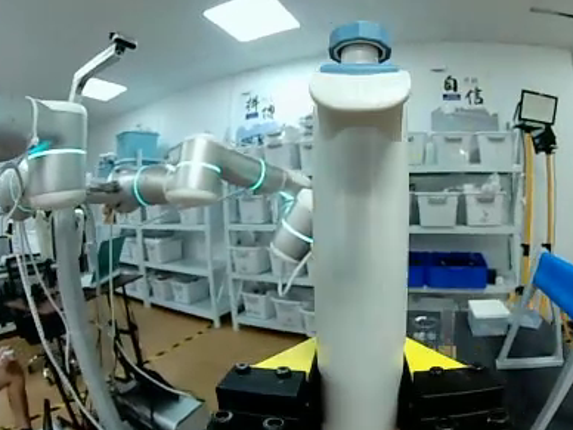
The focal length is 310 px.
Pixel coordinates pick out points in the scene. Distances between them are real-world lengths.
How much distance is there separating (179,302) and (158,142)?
6.836 ft

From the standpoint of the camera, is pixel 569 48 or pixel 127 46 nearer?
pixel 127 46

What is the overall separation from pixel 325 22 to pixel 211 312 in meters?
2.79

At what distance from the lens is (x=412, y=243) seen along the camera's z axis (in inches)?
96.97

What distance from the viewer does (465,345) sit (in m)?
0.64

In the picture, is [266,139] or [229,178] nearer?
[229,178]

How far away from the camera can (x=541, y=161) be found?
1.89 meters

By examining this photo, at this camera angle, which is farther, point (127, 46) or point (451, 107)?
point (451, 107)

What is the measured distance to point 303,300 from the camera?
99.69 inches

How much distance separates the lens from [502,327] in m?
0.64

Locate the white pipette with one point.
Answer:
[358,265]

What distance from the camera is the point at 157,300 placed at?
10.743 feet

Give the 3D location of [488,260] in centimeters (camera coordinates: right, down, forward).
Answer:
(163.5, 37.6, 215.2)

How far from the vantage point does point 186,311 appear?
3041 millimetres

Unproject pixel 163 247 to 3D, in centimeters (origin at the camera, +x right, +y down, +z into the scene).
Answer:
(-138.2, 33.6, 325.6)

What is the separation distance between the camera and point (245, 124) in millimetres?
3225

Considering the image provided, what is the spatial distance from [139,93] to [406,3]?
3407 millimetres

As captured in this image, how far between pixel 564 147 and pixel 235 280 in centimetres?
324.4
